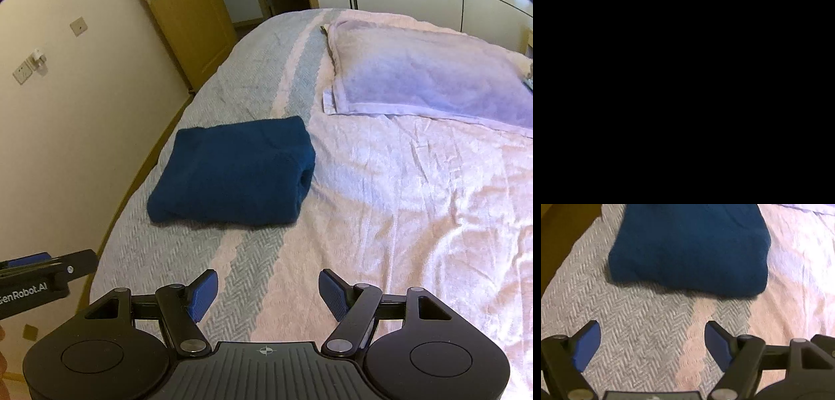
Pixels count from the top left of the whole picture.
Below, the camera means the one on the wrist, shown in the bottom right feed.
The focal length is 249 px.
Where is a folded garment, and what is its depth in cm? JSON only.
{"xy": [688, 239], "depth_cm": 45.3}
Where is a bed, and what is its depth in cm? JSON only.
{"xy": [644, 336], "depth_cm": 38.9}
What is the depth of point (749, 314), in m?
0.405
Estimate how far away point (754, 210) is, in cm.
50.9
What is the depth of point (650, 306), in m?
0.420
